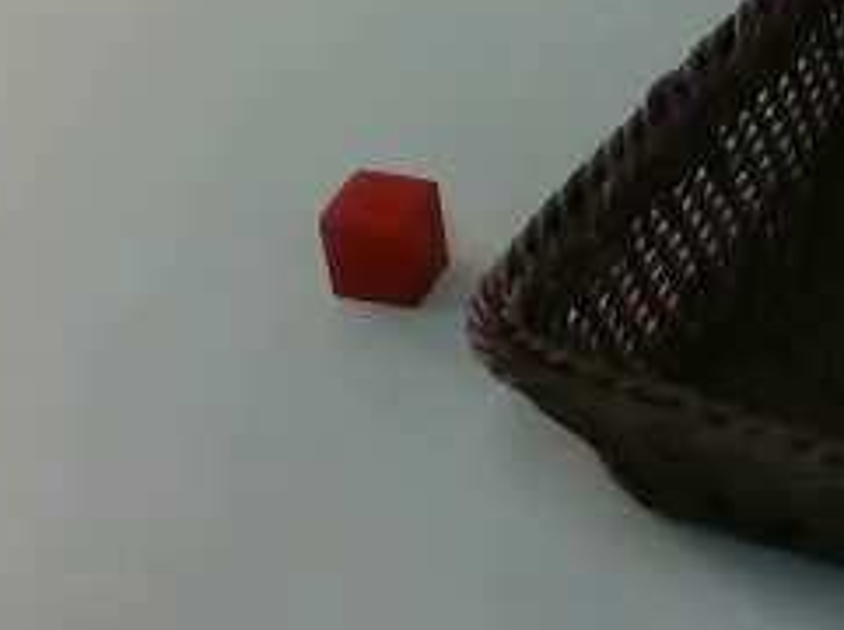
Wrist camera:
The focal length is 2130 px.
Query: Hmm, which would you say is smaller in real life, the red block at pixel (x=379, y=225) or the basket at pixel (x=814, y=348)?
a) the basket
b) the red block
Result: b) the red block
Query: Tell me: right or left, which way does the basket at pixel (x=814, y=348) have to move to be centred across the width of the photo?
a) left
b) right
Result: a) left
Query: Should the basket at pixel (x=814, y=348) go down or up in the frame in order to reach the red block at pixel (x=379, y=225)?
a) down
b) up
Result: b) up
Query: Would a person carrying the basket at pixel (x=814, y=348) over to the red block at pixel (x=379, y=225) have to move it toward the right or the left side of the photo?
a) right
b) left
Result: b) left
